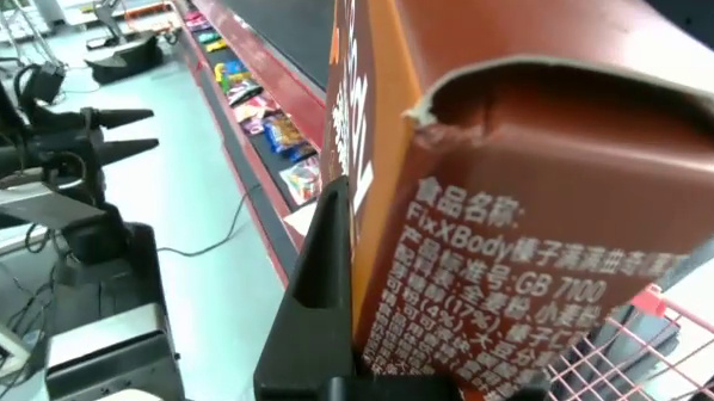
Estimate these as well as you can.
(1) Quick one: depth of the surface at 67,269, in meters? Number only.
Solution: 0.566
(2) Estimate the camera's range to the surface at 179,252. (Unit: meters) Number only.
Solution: 1.517
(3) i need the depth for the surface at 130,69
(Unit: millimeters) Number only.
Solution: 3097
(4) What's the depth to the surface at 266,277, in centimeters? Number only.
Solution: 135.5
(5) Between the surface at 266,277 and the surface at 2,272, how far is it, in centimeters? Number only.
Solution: 116.3
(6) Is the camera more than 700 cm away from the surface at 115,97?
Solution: no
